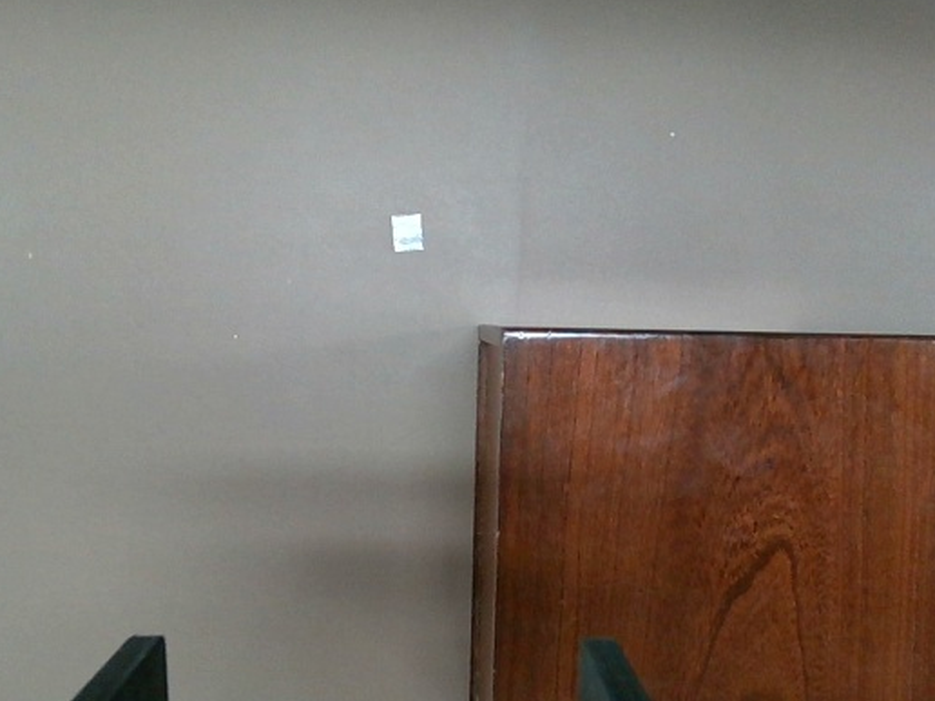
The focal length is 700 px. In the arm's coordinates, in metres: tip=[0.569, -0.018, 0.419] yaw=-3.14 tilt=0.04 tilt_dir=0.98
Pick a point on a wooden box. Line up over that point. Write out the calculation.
Wooden box: pixel (729, 504)
Going straight down, the gripper lands at: (418, 403)
Gap right in the picture ≈ 0.173 m
Gap up in the picture ≈ -0.029 m
Picture right, in the arm's axes = (cos(yaw), sin(yaw)) = (cos(-3.14), sin(-3.14)) = (-1.000, -0.002)
Picture up, in the arm's axes = (-sin(yaw), cos(yaw)) = (0.002, -1.000)
Move = gap right * picture right + gap up * picture up = 0.173 * (-1.000, -0.002) + (-0.029) * (0.002, -1.000) = (-0.173, 0.029) m
New position = tip + move = (0.569, -0.018) + (-0.173, 0.029) = (0.396, 0.011) m
Distance to move = sqrt((-0.173)^2 + 0.029^2) = 0.175 m
Already lined up (within 0.02 m)? 0.175 >= 0.02, so no
